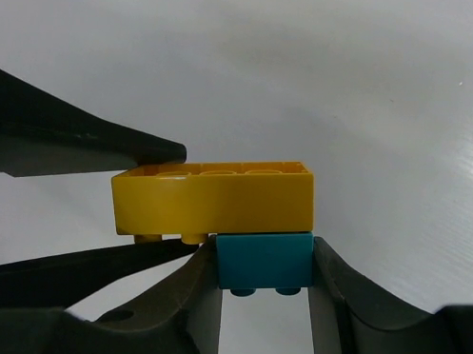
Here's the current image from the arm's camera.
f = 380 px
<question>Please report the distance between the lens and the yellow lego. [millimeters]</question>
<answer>I'd estimate 119 millimetres.</answer>
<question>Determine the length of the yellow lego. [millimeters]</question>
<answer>Looks like 63 millimetres.</answer>
